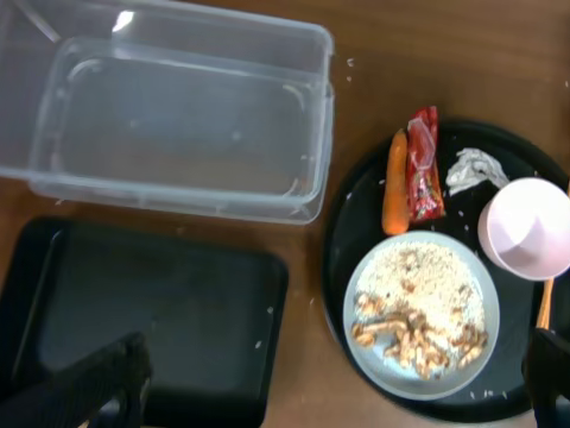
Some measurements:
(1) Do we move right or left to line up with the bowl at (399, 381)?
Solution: Right.
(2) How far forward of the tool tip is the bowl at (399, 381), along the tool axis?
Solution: 9.3 inches.
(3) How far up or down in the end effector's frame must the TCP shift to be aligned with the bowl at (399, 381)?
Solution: Down: 11.2 inches.
